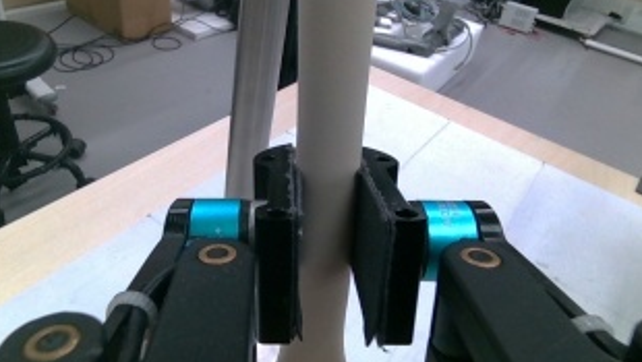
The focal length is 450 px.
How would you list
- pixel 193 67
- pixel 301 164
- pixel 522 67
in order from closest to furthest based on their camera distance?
pixel 301 164, pixel 193 67, pixel 522 67

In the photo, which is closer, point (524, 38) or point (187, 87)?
point (187, 87)

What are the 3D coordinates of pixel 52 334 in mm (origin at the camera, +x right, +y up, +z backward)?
(-33, -19, -53)

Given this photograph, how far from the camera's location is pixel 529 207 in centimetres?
50.5

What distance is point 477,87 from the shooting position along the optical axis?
93.44 inches

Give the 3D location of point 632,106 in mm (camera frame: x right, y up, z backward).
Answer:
(1640, 399, -2520)

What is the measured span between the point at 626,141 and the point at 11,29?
2469 millimetres

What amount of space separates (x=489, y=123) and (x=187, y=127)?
123.9cm

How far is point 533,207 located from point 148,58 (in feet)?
6.225

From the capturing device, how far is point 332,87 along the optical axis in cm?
8.6

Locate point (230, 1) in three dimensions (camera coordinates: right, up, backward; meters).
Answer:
(-0.490, 0.978, -2.364)

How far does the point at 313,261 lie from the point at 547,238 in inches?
17.24

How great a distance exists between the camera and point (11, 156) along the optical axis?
1.101m

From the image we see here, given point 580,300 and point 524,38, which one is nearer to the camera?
point 580,300

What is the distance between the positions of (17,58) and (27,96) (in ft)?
2.330

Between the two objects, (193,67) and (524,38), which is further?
(524,38)

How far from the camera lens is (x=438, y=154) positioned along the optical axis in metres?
0.557

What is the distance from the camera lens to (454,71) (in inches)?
89.87

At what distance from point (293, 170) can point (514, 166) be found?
0.531 m

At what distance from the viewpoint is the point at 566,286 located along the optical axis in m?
0.424

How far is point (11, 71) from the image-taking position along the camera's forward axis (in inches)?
36.30

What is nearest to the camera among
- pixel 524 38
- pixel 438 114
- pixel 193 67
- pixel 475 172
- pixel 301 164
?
pixel 301 164

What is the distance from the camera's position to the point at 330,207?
0.310ft
